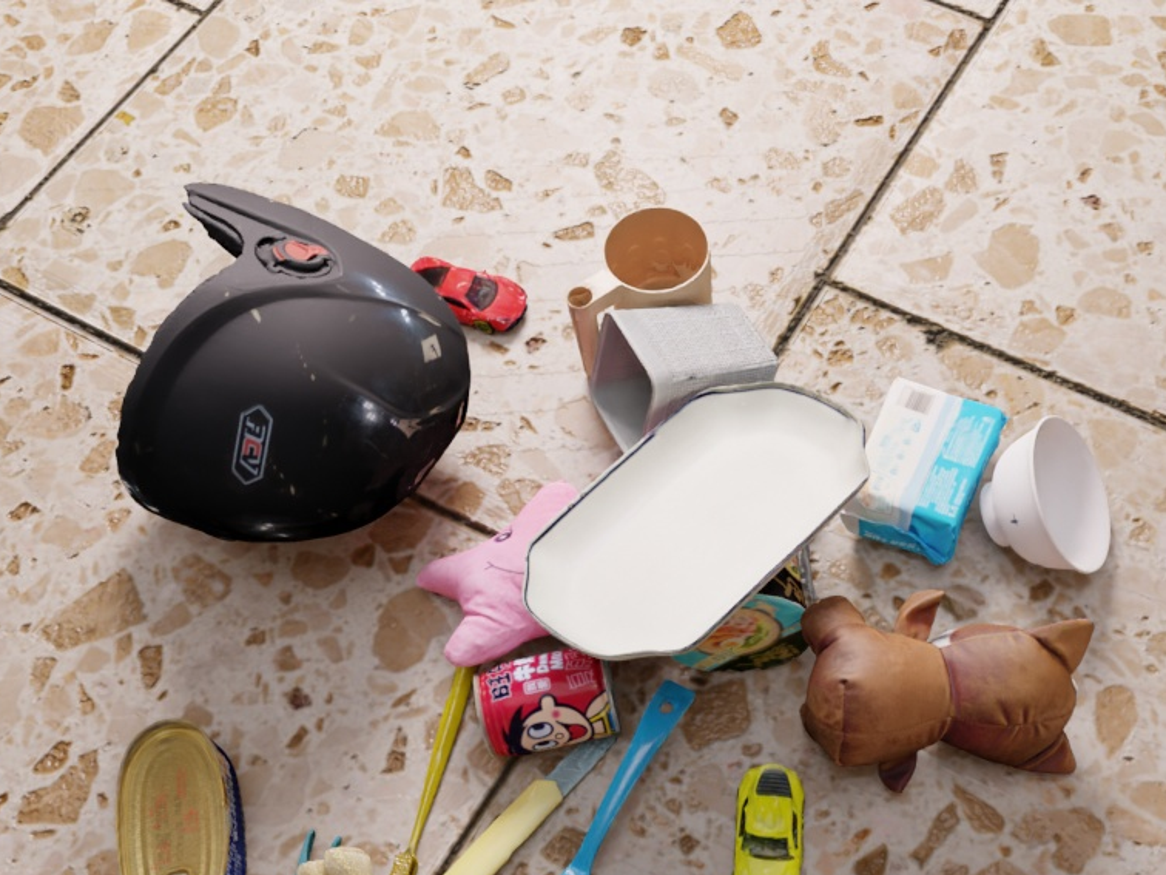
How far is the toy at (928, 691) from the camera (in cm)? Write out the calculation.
Opposite edges: (805, 689), (1076, 689)
Physical size: about 18.5 cm
Apparent size = 1076 - 805 = 271 px
Focal length: about 1420 px
Distance from the camera = focal length * physical size / apparent size = 1420 * 18.5 / 271 = 96.9 cm
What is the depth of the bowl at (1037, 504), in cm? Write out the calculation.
Opposite edges: (1046, 416), (1046, 568)
Physical size: about 11.2 cm
Apparent size = 568 - 416 = 152 px
Distance from the camera = focal length * physical size / apparent size = 1420 * 11.2 / 152 = 104.6 cm
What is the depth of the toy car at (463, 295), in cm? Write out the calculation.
Opposite edges: (411, 268), (527, 301)
Physical size: about 10.0 cm
Apparent size = sqrt((527 - 411)^2 + (301 - 268)^2) = 121 px
Distance from the camera = focal length * physical size / apparent size = 1420 * 10.0 / 121 = 117.4 cm
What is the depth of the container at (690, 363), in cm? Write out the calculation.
Opposite edges: (591, 397), (751, 320)
Physical size: about 13.6 cm
Apparent size = sqrt((751 - 591)^2 + (397 - 320)^2) = 178 px
Distance from the camera = focal length * physical size / apparent size = 1420 * 13.6 / 178 = 108.5 cm
